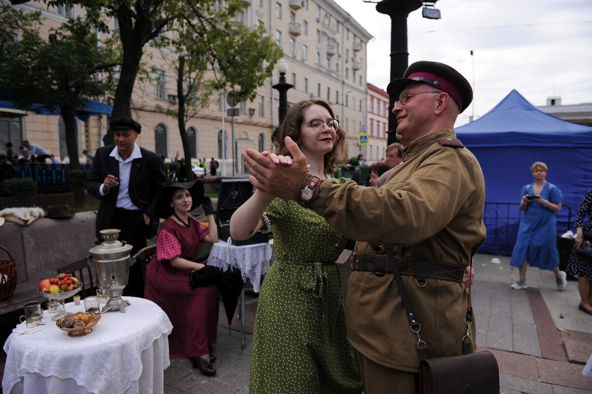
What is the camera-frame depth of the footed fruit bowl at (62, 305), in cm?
269.5
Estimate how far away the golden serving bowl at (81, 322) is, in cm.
238.1
